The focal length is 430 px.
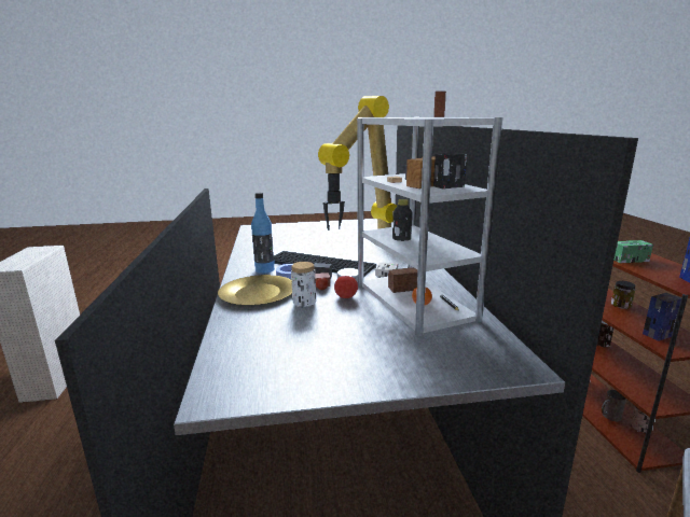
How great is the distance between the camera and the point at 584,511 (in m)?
1.519

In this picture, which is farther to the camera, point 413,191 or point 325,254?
point 325,254

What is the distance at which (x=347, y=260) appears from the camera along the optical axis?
171.1 centimetres

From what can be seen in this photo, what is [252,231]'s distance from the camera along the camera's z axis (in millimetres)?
1589

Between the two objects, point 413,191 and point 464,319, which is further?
point 464,319

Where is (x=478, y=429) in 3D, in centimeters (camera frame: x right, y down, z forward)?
(47.0, 60.3, 150.4)

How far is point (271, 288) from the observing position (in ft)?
4.854

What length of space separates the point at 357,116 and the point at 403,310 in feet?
2.802

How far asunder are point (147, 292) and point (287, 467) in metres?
0.979

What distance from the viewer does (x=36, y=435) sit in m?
1.916

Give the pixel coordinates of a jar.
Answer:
(303, 283)

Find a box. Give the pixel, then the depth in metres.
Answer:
(450, 170), 1.136 metres

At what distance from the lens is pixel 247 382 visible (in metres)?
0.966

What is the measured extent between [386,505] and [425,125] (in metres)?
1.334

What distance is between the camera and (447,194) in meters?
1.070

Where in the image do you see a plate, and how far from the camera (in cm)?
(256,290), 146.3 cm

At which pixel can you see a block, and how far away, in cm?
[402,279], 138.5 cm

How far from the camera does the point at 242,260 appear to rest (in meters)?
1.781

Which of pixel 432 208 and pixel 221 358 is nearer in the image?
pixel 221 358

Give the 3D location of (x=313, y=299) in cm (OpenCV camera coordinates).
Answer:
(-10.0, 13.1, 134.0)

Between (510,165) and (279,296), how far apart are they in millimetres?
802
